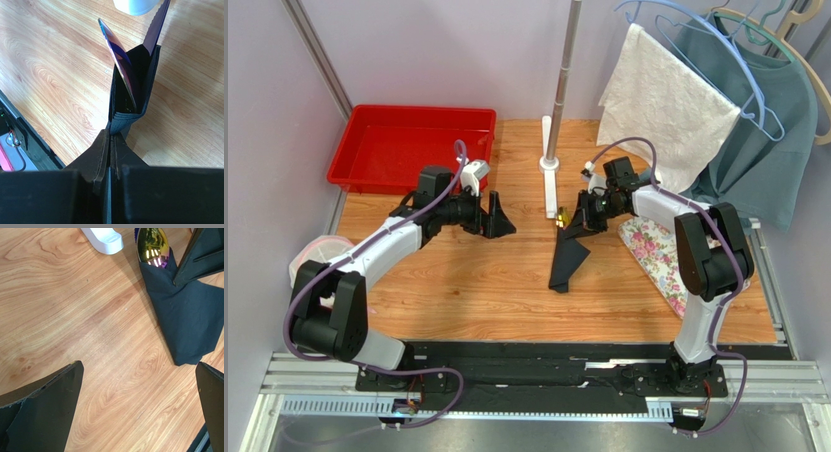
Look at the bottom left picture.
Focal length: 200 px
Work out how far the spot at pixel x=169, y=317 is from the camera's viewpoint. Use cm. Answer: The depth is 29.2 cm.
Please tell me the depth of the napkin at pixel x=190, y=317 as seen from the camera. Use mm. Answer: Its depth is about 289 mm.
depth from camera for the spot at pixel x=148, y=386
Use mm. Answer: 298 mm.
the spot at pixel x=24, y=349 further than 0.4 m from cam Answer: No.
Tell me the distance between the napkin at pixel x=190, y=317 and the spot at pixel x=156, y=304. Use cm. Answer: Best guess: 5.4 cm.
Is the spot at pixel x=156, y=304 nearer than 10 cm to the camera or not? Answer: No.
